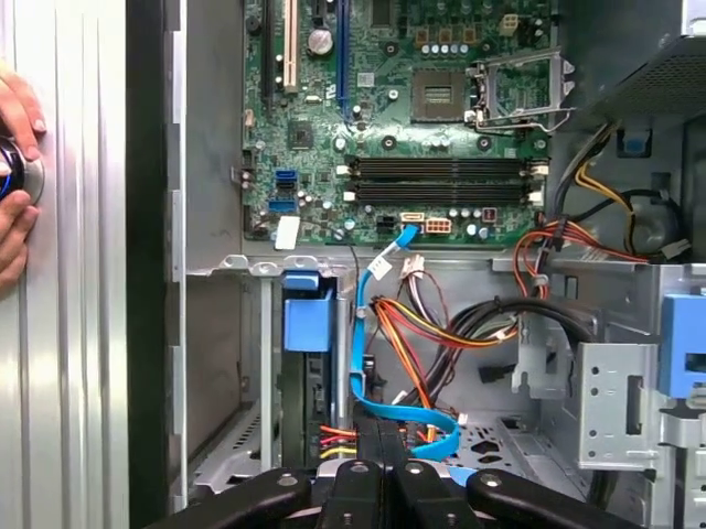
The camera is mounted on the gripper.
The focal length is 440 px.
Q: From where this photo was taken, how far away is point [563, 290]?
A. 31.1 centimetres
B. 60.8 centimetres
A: A.
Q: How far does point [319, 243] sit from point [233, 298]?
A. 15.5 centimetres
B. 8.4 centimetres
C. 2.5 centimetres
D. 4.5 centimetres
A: B.
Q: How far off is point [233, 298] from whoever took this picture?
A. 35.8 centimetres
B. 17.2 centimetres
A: A.
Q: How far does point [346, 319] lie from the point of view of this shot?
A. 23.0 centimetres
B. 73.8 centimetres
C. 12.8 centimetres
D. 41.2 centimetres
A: A.
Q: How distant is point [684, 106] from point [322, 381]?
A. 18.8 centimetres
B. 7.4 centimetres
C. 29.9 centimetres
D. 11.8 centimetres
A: C.
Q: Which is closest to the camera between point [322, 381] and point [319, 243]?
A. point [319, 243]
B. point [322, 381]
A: B.
